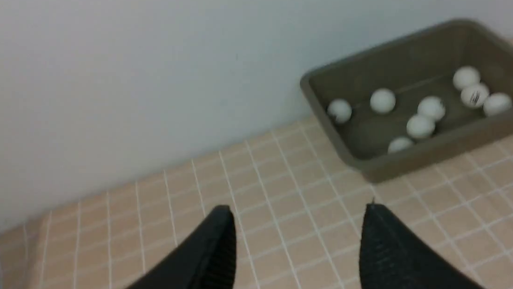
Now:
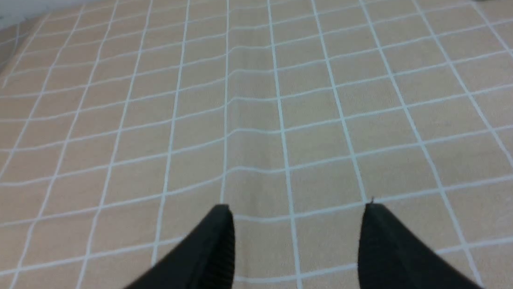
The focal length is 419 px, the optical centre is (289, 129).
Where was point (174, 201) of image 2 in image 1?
out of view
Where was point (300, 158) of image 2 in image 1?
out of view
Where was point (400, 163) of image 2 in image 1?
out of view
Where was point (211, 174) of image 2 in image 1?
out of view
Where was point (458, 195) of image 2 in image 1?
out of view
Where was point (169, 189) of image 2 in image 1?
out of view
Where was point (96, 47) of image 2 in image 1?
[107, 252]
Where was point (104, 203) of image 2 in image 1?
out of view
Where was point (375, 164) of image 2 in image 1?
out of view
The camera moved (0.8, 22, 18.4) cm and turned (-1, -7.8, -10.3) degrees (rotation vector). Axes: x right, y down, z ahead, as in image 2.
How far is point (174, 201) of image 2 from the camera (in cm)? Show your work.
Same point in image 1: out of view, so can't triangulate
Depth ≈ 30.2 cm
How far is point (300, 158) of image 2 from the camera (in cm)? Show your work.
Same point in image 1: out of view, so can't triangulate
Depth ≈ 30.9 cm
